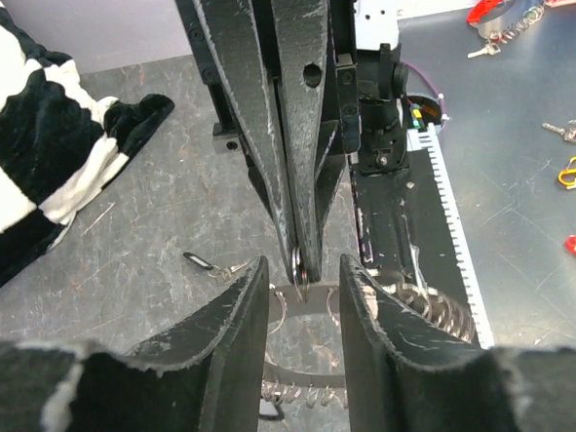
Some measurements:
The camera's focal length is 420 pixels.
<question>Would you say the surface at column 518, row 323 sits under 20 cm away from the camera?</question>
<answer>no</answer>
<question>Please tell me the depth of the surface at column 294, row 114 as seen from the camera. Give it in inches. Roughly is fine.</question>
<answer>about 6 in</answer>
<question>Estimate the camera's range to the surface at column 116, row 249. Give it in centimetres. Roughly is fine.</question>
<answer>about 62 cm</answer>
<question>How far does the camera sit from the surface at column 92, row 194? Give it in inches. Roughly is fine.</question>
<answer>about 26 in</answer>
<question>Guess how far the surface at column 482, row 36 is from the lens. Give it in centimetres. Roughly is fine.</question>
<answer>about 70 cm</answer>
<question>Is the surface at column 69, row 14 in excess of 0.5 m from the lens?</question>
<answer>yes</answer>
